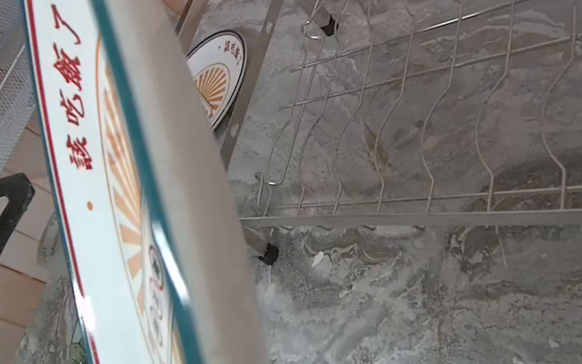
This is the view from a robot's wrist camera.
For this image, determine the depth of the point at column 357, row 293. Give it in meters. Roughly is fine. Depth: 0.35 meters.
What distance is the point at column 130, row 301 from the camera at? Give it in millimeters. About 185 millimeters.
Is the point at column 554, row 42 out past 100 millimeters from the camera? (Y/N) Y
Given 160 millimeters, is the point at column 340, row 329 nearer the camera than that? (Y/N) N
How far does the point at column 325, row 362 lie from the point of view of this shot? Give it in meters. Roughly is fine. About 0.35 meters.
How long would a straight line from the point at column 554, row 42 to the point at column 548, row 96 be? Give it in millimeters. approx 38 millimeters
